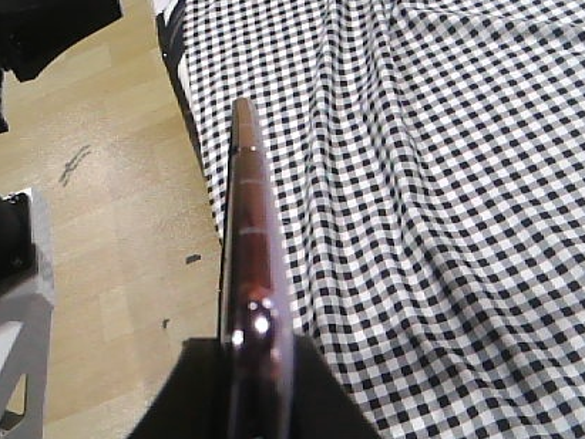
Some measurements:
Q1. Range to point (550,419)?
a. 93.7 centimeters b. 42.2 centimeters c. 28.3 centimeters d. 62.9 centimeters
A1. d.

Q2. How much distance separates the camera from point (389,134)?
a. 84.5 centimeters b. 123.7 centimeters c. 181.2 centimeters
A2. a.

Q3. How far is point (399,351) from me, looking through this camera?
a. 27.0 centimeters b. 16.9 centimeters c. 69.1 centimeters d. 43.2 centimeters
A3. c.

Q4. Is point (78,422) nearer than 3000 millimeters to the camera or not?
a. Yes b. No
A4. a.

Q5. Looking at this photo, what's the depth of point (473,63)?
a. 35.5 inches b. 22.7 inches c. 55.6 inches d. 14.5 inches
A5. a.

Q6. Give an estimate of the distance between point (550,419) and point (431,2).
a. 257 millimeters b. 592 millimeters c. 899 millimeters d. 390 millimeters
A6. b.

